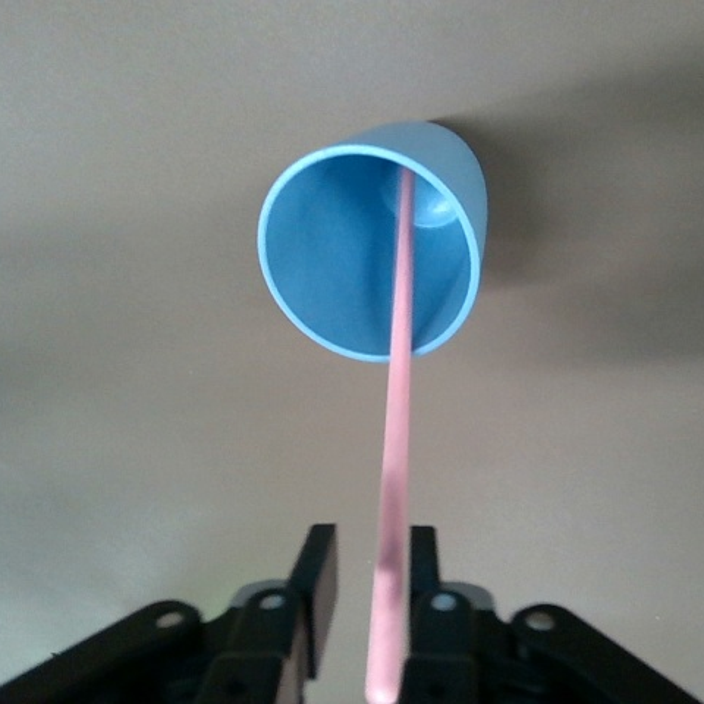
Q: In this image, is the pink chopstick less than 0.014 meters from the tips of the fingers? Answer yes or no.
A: no
